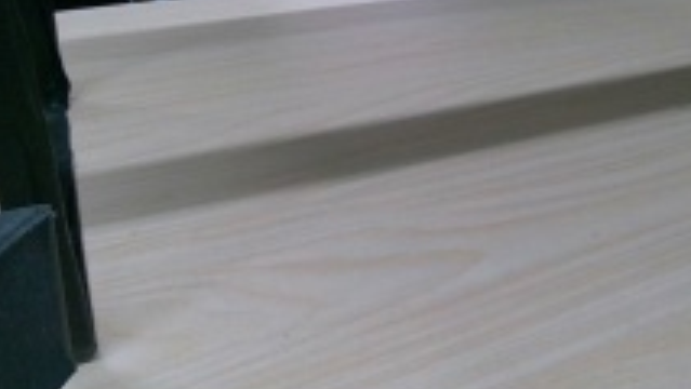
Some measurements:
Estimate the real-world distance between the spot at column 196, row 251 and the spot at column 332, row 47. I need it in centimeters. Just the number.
21

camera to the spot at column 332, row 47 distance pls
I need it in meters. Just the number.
0.41

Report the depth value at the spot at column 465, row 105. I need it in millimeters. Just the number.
333

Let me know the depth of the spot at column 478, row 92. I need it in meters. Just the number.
0.35

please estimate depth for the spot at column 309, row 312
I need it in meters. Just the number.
0.20

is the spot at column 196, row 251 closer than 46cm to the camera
Yes

